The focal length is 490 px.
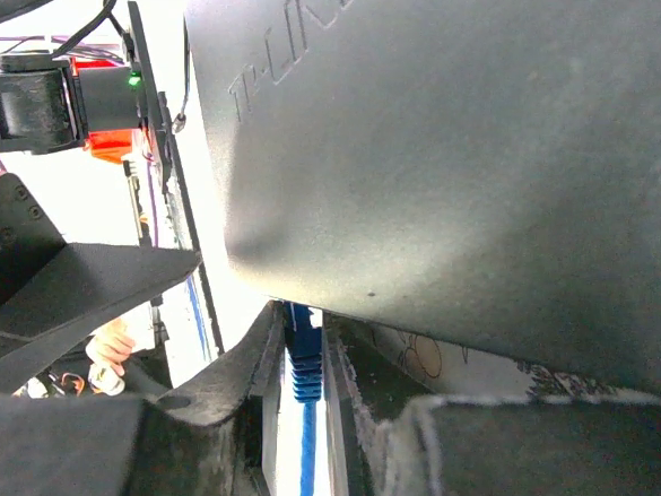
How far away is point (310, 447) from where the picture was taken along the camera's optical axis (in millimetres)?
143

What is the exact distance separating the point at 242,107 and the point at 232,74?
0.010 metres

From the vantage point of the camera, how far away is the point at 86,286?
180mm

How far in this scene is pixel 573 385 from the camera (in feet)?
0.240

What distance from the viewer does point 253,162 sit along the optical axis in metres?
0.123

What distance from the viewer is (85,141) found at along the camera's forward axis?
1.553ft

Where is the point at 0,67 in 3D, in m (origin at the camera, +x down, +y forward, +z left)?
(-0.159, 0.414, 0.291)

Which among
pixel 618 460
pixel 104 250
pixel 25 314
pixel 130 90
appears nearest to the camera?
pixel 618 460

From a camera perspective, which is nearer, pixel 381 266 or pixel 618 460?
pixel 618 460

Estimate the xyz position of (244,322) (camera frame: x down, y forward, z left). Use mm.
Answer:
(43, 279, 50)

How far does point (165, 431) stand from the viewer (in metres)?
0.038

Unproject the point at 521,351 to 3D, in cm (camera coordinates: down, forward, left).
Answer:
(1.3, 6.4, -2.5)

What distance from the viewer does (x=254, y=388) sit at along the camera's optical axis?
0.079 metres

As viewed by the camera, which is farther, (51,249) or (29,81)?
(29,81)

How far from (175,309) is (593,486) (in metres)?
0.689

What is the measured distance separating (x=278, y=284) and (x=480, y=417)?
96 millimetres

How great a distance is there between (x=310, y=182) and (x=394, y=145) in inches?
1.11

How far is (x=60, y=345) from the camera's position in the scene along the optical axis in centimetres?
17.1

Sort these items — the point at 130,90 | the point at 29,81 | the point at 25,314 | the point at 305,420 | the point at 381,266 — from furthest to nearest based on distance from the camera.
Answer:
the point at 130,90 > the point at 29,81 > the point at 25,314 > the point at 305,420 > the point at 381,266

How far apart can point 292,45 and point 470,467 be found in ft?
0.279

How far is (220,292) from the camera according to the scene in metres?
0.334

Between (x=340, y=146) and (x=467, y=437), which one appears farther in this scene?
(x=340, y=146)

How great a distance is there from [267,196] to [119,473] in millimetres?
93
